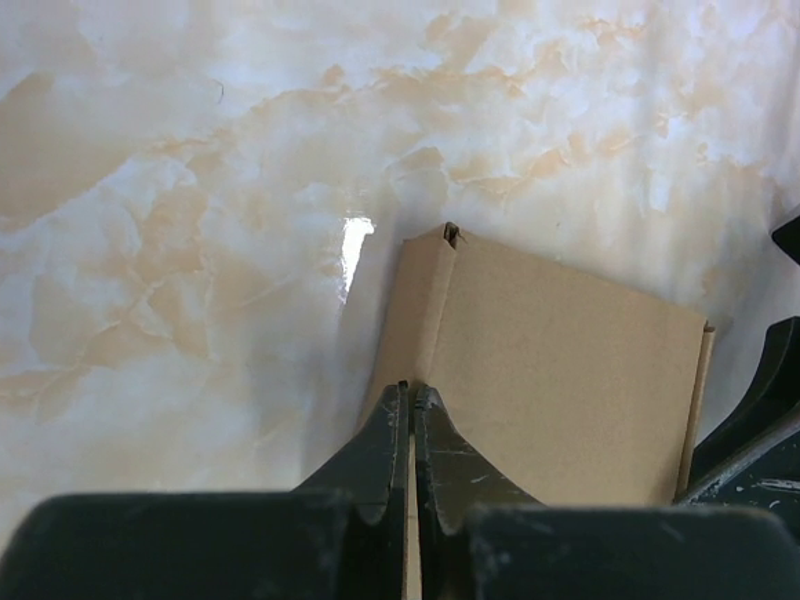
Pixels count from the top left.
the small brown cardboard box near [567, 373] distance (gripper tips) ... 6 centimeters
